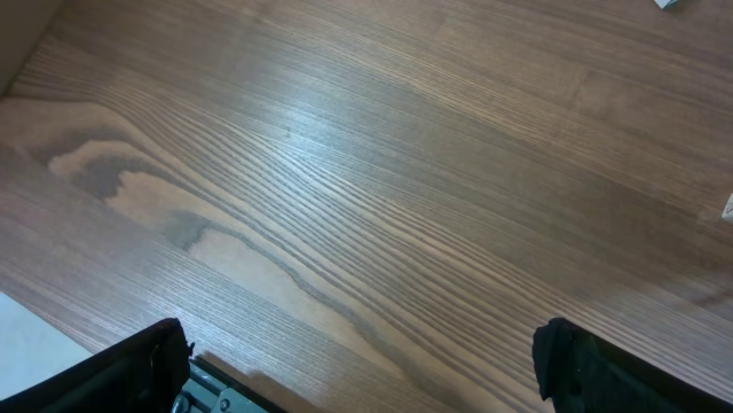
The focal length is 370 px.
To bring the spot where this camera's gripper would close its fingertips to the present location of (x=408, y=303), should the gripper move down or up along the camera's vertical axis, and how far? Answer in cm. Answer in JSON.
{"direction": "down", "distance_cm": 6.2}

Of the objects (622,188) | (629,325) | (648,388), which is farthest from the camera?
(622,188)

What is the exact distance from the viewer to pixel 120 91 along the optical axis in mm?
458

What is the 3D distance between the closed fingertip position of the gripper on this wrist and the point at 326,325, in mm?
297

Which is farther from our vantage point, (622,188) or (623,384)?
(622,188)

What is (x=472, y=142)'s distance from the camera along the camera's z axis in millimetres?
393

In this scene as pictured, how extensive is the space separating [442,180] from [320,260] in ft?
0.502

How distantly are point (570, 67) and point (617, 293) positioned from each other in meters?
0.237

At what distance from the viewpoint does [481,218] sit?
14.86 inches

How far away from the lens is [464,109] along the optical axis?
0.401 metres

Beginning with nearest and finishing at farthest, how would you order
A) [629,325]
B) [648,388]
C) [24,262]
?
[648,388], [629,325], [24,262]

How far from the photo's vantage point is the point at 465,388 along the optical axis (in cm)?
35.1

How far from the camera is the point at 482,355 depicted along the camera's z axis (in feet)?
1.162

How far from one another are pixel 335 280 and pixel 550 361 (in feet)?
0.993

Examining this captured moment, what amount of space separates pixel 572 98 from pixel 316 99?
27.6 cm

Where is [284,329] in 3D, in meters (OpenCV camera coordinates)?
(-0.086, 0.125, 0.381)

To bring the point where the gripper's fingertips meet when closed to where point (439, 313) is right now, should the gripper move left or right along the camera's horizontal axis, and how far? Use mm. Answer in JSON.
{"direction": "right", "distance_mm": 71}

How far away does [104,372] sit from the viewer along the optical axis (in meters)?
0.068

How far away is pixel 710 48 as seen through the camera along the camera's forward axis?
383 mm

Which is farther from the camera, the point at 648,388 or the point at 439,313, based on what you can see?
the point at 439,313

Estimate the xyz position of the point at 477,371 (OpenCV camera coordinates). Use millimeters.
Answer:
(104, 156, 352)

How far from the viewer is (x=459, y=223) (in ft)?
1.245

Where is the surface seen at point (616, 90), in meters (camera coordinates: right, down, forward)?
(0.260, -0.123, 0.386)

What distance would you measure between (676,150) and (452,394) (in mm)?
326

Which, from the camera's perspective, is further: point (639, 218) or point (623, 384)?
point (639, 218)

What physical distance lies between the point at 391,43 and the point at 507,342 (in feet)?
1.125

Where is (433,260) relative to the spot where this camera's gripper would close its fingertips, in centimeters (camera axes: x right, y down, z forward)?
(6.7, 2.0, 28.0)
